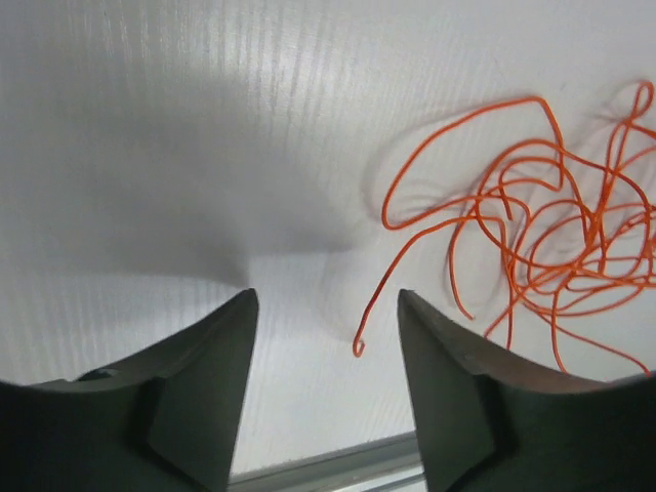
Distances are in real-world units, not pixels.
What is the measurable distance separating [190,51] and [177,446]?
0.103 meters

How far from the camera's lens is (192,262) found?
145mm

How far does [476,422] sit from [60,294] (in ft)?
0.429

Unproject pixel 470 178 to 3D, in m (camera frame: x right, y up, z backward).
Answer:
(0.068, 0.035, -0.173)

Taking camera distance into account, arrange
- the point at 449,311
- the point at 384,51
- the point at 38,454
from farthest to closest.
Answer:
the point at 449,311 > the point at 384,51 > the point at 38,454

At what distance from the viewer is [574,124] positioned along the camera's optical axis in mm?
181

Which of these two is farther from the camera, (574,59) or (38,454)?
(574,59)

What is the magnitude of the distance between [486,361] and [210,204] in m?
0.099

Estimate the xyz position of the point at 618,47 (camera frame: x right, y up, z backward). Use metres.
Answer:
(0.133, 0.093, -0.169)

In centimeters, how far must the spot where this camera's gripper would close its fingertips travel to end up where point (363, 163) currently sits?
5.7

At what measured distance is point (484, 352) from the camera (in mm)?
85

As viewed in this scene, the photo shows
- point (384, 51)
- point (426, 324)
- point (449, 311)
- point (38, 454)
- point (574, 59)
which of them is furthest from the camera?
point (449, 311)

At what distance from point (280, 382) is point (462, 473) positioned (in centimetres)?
12.4

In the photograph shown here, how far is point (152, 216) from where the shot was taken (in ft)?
0.433

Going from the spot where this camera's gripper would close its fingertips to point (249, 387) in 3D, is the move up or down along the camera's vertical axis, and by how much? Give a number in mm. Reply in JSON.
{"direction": "down", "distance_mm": 41}

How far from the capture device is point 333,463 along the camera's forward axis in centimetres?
24.0

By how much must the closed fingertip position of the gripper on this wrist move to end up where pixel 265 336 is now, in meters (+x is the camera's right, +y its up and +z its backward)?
(-0.020, -0.016, -0.024)

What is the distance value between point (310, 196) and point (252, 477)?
6.29 inches

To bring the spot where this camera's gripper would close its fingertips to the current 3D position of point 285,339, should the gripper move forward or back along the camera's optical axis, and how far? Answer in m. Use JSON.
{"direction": "forward", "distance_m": 0.028}

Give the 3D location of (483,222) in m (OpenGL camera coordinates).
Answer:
(0.077, 0.017, -0.184)

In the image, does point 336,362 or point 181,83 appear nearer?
point 181,83

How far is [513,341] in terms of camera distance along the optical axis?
24.6 cm

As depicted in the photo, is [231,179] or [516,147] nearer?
[231,179]

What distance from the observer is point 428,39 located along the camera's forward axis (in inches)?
5.41

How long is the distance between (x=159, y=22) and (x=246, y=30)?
2.4 cm

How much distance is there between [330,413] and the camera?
214mm

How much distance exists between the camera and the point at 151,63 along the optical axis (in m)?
0.112
